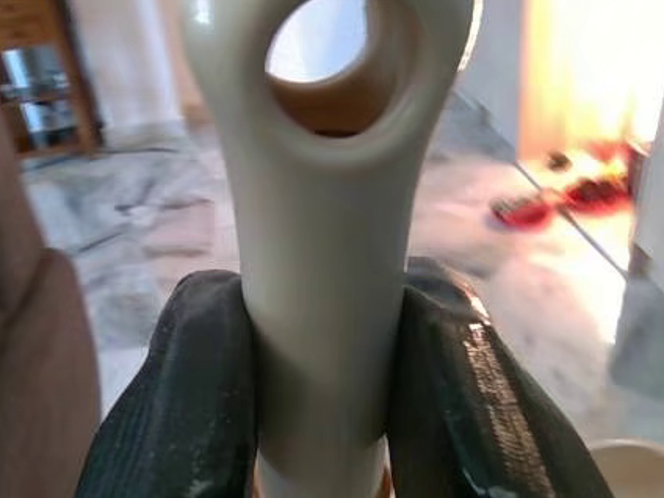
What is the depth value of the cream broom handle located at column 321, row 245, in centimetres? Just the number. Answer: 7.0
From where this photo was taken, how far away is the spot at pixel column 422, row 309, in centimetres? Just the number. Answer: 7.9
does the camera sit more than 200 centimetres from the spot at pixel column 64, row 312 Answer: No
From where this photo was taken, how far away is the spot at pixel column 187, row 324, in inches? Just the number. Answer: 2.9
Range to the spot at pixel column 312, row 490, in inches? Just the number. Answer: 3.8
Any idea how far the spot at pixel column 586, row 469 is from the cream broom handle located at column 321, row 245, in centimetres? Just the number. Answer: 3.5
